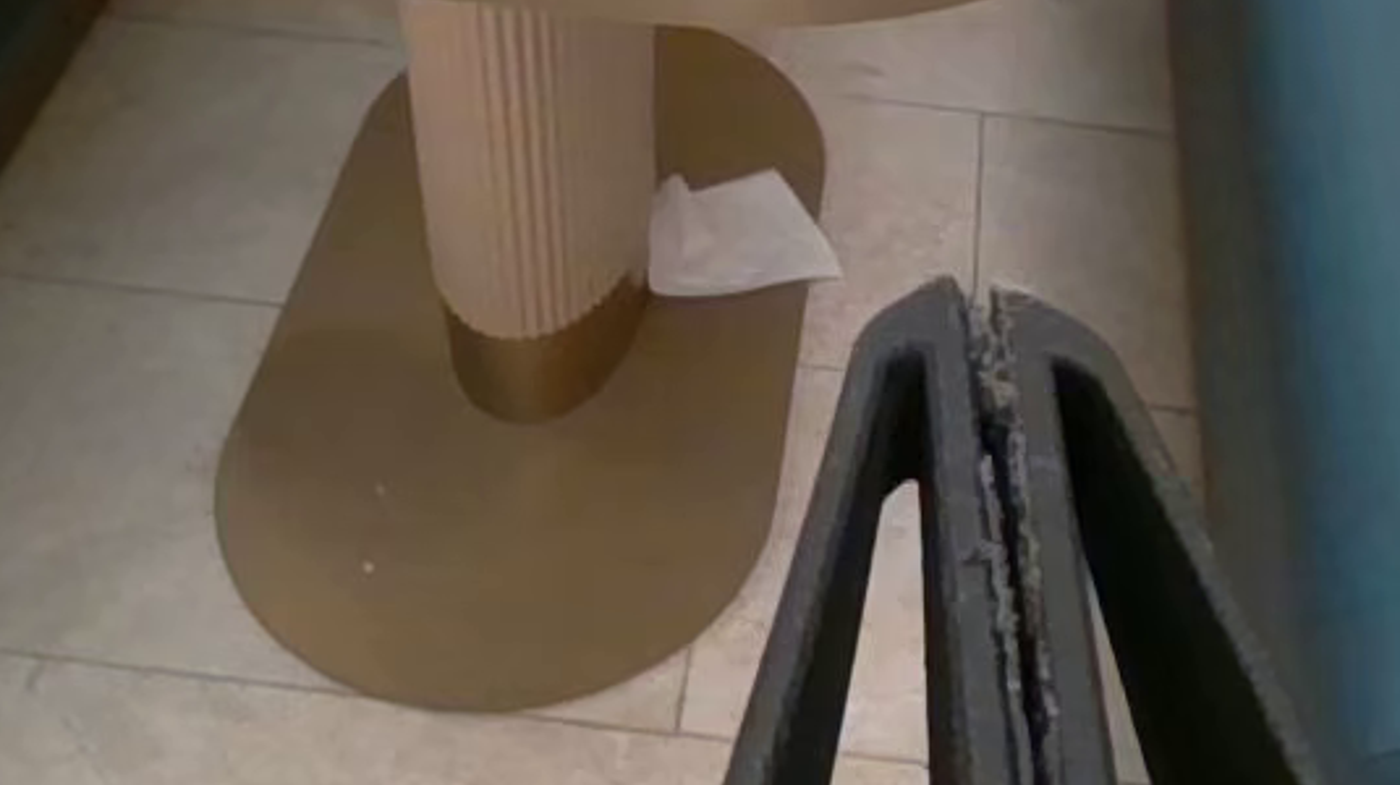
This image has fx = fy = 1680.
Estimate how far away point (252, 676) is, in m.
1.047
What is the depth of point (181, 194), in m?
1.299
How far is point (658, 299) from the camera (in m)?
1.261
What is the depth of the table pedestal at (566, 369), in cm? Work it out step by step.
Physical size ~ 38.0 cm
Endpoints: (278, 325), (787, 404)
Apparent size = sqrt((787 - 278)**2 + (404 - 325)**2) = 515 px
Depth = focal length * physical size / apparent size = 1680 * 38.0 / 515 = 124.0 cm
